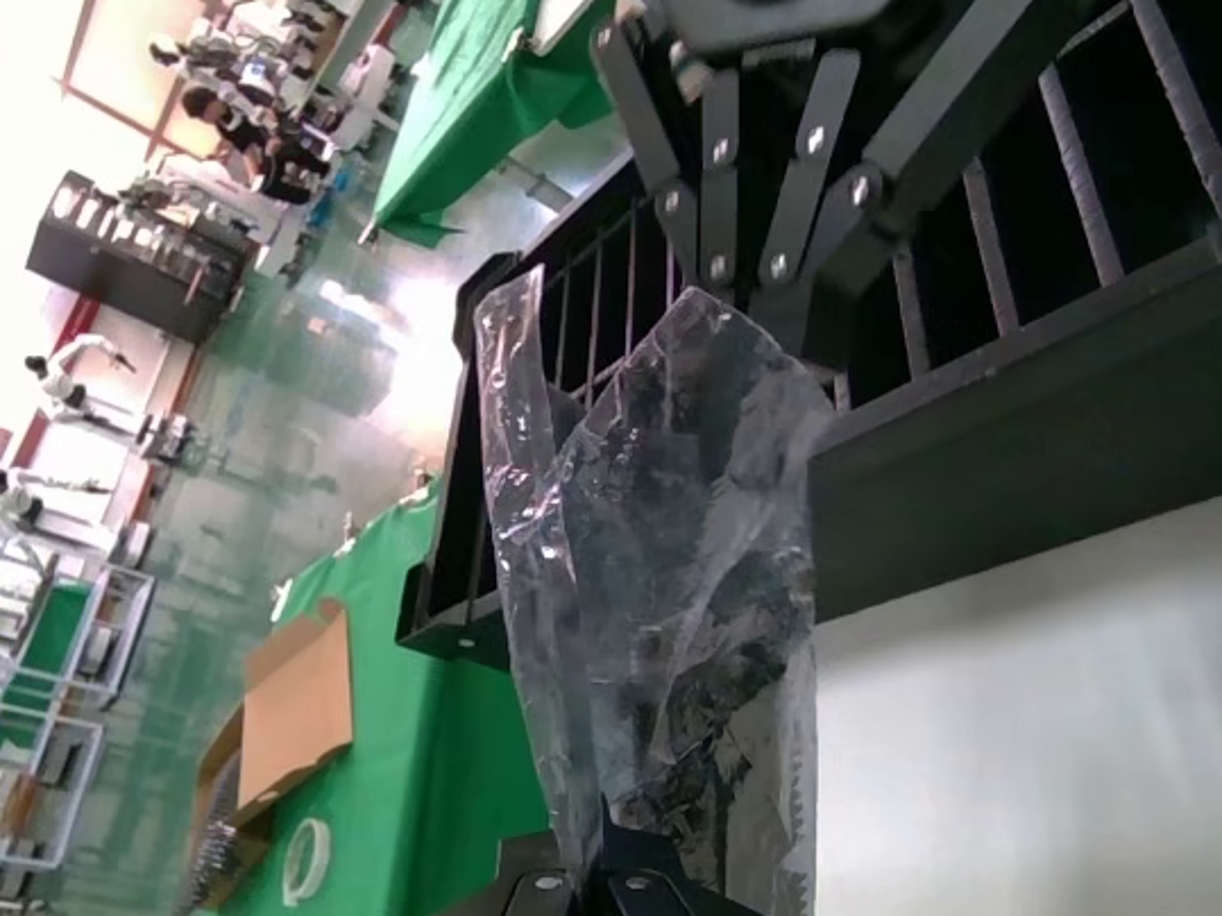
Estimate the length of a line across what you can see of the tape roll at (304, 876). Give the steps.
True span ≈ 9.0 cm
Opposite edges: (307, 819), (307, 898)
Span in pixels = 898 − 819 = 79 px
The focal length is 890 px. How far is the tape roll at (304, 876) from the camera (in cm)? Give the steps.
Distance from the camera = focal length × true span / span in pixels = 890 × 9.0 / 79 = 101.4 cm
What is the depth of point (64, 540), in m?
6.827
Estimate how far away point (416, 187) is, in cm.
185.9
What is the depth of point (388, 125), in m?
5.496
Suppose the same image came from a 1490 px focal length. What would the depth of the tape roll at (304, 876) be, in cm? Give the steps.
Distance from the camera = focal length × true span / span in pixels = 1490 × 9.0 / 79 = 169.7 cm
